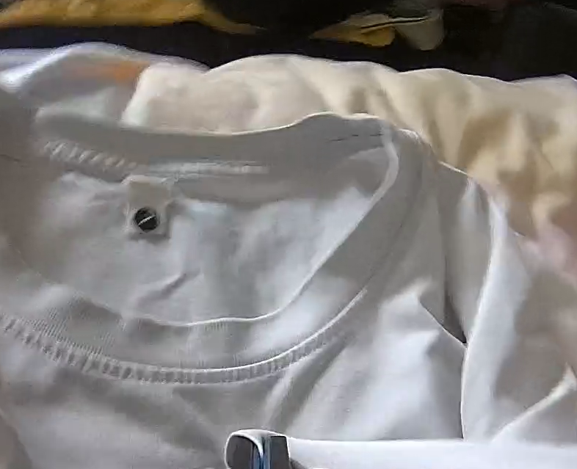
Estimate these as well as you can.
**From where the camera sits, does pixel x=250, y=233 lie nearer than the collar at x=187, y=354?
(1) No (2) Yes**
1

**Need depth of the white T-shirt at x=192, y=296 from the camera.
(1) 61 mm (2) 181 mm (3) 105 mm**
2

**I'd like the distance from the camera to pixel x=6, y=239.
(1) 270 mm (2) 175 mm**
2

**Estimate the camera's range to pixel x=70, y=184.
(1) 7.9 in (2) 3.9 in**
1

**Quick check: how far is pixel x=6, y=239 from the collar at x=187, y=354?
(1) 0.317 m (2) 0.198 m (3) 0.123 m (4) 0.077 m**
4

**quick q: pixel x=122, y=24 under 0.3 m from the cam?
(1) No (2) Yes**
1

